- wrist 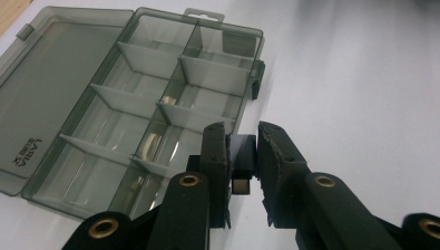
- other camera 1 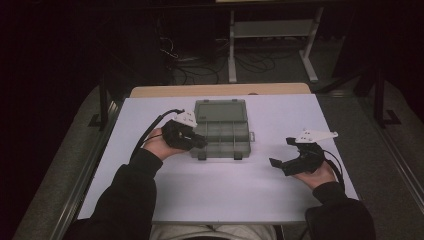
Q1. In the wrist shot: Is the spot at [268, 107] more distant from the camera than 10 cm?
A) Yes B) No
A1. A

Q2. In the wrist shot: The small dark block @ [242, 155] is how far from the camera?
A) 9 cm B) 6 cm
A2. A

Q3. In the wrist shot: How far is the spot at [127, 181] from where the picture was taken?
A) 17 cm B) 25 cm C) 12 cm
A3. A

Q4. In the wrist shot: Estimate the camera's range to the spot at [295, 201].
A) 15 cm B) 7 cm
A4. B

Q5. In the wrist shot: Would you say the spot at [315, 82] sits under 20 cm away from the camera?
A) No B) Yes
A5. A

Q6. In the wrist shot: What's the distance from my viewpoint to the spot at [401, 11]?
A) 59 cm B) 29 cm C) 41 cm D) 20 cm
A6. B

